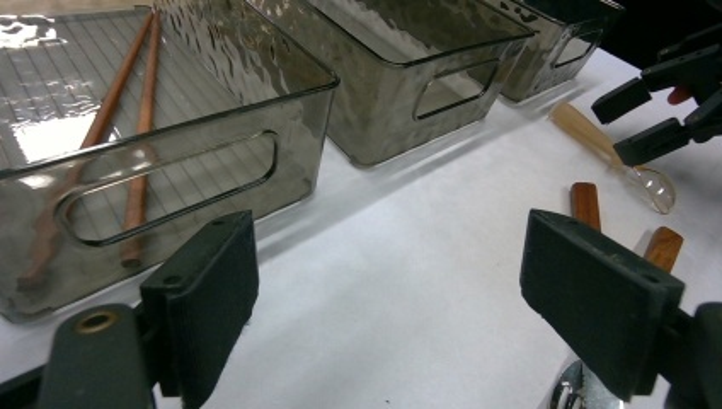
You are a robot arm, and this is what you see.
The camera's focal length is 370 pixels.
the point at (302, 343) camera range (meters) ... 0.164
the point at (160, 67) camera range (meters) ... 0.270
the point at (411, 183) camera range (meters) ... 0.249
the point at (246, 380) camera range (meters) ... 0.150
the point at (545, 258) camera range (meters) ... 0.088
the point at (298, 104) camera range (meters) ... 0.159
d(the point at (246, 380), the point at (160, 67)) (meters) ... 0.233
